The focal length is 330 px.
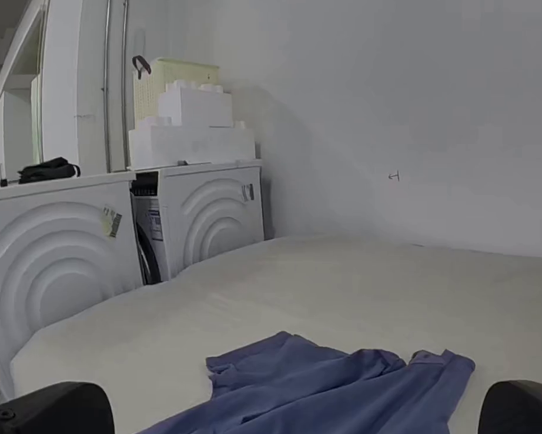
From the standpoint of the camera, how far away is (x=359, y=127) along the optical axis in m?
1.315

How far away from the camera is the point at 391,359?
43.2 centimetres

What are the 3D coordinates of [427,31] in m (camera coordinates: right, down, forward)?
(0.587, -0.718, 1.056)

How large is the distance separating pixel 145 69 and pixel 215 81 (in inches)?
13.88

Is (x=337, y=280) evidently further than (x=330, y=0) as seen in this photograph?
No

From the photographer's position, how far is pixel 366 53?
4.036 feet

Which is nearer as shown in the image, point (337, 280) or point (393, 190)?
point (337, 280)

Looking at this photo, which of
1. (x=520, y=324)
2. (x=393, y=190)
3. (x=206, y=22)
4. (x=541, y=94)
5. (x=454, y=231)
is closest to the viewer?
(x=520, y=324)

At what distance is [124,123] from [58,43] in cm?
83.0

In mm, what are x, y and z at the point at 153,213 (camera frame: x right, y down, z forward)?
(-407, -14, 1109)

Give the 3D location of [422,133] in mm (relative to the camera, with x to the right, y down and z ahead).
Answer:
(572, -322, 1152)

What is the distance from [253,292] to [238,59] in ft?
4.371

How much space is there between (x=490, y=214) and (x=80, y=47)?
2.181 metres

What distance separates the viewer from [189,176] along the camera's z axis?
46.94 inches

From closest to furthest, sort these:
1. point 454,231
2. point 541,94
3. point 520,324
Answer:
point 520,324 < point 541,94 < point 454,231

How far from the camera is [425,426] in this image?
297mm

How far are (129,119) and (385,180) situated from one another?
1.513m

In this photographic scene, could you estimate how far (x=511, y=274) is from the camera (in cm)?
75.0

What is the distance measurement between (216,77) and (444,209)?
3.993 feet

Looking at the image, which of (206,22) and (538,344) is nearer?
(538,344)

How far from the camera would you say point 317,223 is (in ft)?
4.977

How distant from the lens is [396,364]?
1.393 feet

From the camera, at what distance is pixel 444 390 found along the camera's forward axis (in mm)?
354
